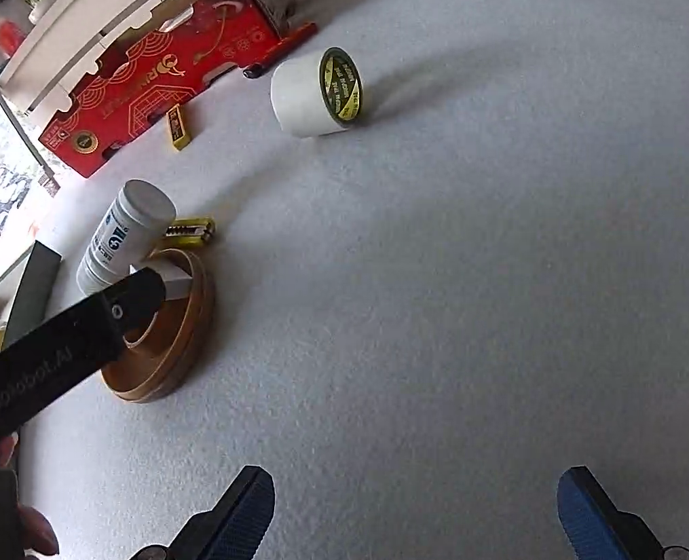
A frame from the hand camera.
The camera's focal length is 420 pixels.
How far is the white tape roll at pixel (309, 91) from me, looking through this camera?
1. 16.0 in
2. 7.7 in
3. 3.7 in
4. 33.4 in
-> 2. 7.7 in
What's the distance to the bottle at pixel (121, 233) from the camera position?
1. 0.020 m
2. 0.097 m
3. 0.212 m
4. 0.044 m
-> 3. 0.212 m
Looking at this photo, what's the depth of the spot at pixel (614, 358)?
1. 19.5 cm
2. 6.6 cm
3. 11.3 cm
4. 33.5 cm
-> 3. 11.3 cm
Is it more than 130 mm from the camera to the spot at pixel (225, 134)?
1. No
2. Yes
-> 2. Yes
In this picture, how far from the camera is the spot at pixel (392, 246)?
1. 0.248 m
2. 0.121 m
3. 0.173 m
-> 3. 0.173 m
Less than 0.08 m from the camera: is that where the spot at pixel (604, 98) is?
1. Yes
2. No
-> 2. No
